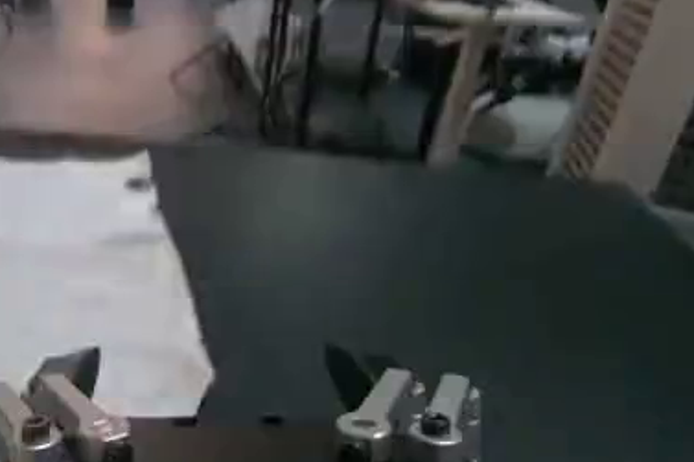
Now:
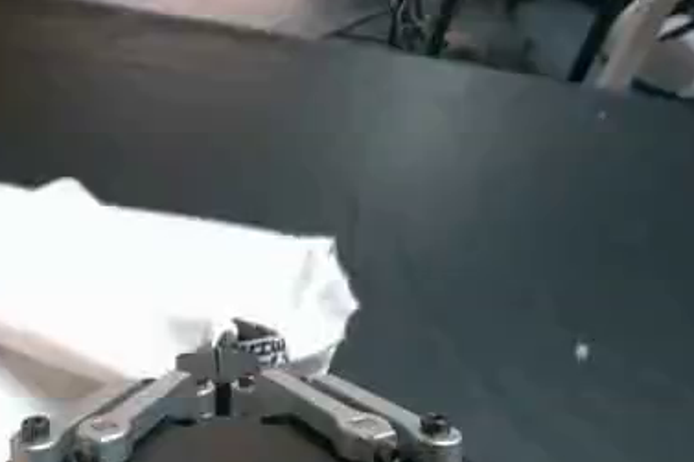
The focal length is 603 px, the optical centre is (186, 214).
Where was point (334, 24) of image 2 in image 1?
[209, 121]
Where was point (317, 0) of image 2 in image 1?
[192, 101]
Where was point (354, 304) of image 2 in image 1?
[193, 349]
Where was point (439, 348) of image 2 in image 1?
[260, 374]
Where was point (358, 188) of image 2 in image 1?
[199, 260]
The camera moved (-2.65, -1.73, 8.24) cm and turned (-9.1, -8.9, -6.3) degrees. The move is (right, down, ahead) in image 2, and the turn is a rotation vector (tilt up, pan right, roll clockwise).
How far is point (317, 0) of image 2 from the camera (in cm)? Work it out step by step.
Same point in image 1: (192, 101)
Lens distortion: small
Without the rotation = (192, 101) rotated by (9.1, 8.9, 6.3) degrees = (308, 2)
Disparity in x = 308 - 317 = -9 px, too small to triangulate
Estimated depth ~ 308.8 cm
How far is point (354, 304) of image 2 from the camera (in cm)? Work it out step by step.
Same point in image 1: (193, 349)
Lens distortion: small
Without the rotation = (193, 349) rotated by (9.1, 8.9, 6.3) degrees = (277, 257)
Disparity in x = 277 - 354 = -77 px
Pixels from centre = 277 - 186 = 91 px
Depth = (focal length * move right - pixels from centre * move ahead) / disparity = (603 * (-2.65) - 91 * 8.24) / (-77) = (-1597.95 - 749.84) / (-77) = -2347.79 / (-77) = 30.5 cm
